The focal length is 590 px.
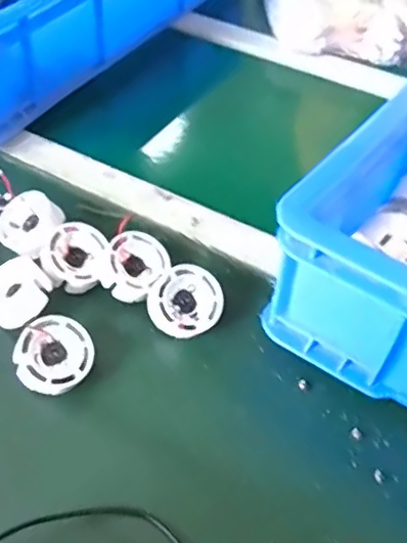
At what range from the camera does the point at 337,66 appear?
78.5 centimetres

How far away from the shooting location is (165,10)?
2.538ft

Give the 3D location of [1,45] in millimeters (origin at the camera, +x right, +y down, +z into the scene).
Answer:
(-189, -210, 555)

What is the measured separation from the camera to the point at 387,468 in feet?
1.340

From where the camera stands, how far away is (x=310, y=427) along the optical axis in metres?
0.432

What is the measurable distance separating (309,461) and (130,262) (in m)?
0.210

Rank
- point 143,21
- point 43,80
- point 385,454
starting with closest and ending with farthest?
point 385,454 < point 43,80 < point 143,21

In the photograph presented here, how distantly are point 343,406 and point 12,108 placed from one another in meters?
0.440

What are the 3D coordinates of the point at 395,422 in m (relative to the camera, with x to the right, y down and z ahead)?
(0.141, 0.112, 0.431)

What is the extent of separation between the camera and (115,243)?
48.0 centimetres

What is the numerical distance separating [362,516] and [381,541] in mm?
19

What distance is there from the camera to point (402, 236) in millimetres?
464

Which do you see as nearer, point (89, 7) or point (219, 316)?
point (219, 316)

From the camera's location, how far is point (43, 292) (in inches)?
18.06

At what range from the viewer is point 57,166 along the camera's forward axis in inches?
23.63

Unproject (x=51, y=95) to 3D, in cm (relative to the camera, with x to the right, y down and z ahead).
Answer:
(-16.8, -19.3, 65.3)

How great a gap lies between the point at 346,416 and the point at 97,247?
0.795ft

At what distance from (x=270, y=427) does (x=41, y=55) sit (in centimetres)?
44.0

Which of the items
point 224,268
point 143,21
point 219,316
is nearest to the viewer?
point 219,316

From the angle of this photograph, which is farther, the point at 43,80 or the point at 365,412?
the point at 43,80

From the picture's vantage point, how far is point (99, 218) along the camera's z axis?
1.823ft

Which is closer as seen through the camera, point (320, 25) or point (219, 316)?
point (219, 316)

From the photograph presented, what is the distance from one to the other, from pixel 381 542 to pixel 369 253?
192 mm
